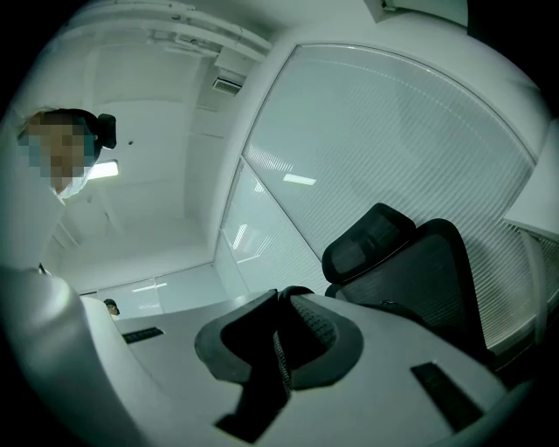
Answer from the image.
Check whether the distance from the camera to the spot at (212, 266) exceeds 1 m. Yes.
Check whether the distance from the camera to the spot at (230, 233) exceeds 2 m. No.
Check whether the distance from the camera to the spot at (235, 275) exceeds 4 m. No.
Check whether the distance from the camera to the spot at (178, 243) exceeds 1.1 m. Yes.
